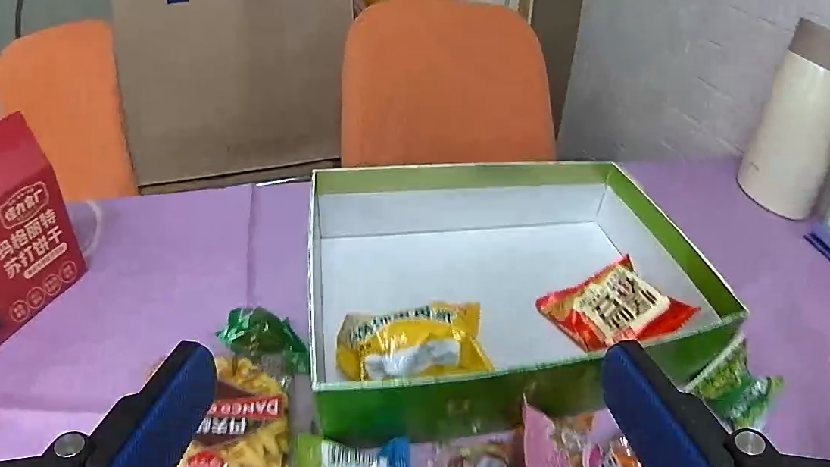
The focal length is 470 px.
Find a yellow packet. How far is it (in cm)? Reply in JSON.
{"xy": [435, 339], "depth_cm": 24.8}
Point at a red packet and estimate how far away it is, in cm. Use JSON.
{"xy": [616, 305], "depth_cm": 29.9}
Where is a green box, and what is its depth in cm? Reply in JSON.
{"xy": [502, 236], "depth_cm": 42.1}
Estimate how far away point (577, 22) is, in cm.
106.0
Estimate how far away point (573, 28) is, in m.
1.069
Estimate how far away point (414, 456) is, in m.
0.242
